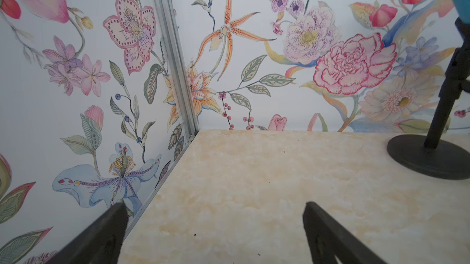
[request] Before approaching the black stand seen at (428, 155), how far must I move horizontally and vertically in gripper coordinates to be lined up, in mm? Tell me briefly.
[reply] Move 385 mm to the right and 127 mm down.
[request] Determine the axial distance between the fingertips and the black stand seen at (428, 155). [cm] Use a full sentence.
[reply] The axial distance from the jaws to the black stand seen at (428, 155) is 19.4 cm.
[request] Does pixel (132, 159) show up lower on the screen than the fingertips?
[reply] No.
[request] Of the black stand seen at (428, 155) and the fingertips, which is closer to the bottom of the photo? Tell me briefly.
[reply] The fingertips are closer to the bottom edge than the black stand seen at (428, 155).
